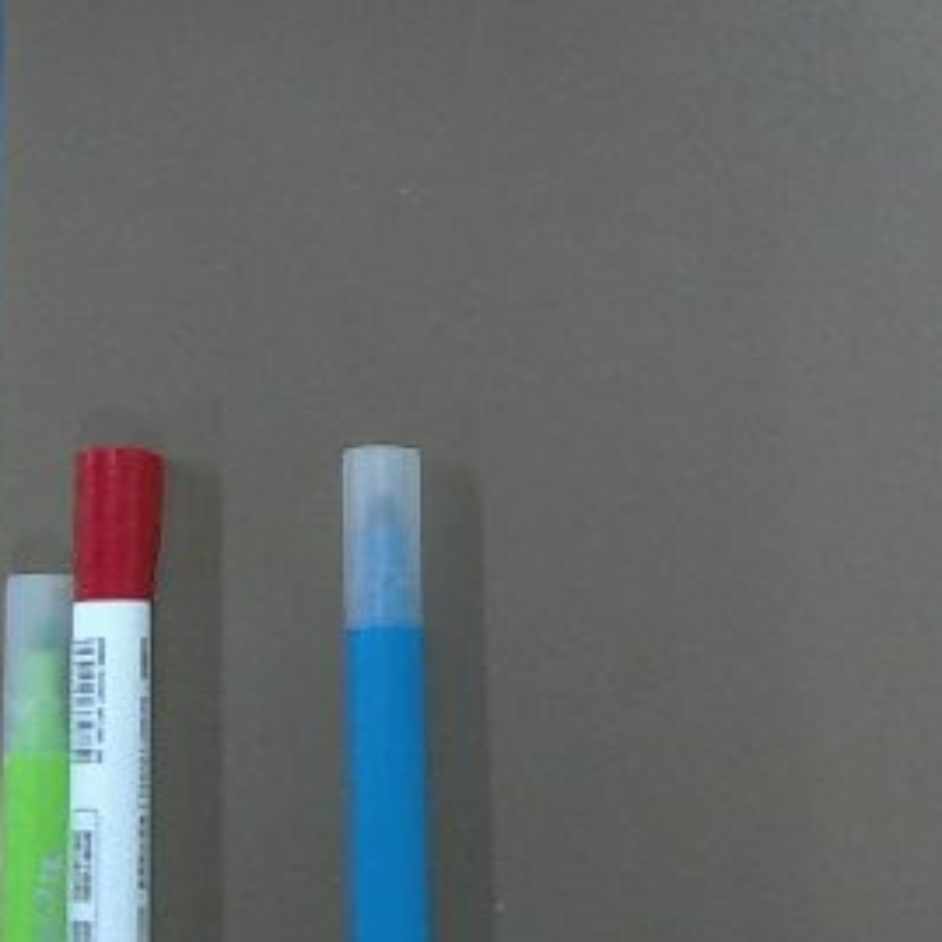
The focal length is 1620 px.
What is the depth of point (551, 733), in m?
0.318
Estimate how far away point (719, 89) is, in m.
0.333
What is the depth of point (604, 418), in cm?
32.6
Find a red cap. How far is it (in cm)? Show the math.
Position in the image: (113, 478)
Opposite edges: (119, 449), (119, 597)
Span in the image = 597 − 449 = 148 px
Physical span ≈ 3.0 cm
Depth = focal length × physical span / span in the image = 1620 × 3.0 / 148 = 32.8 cm
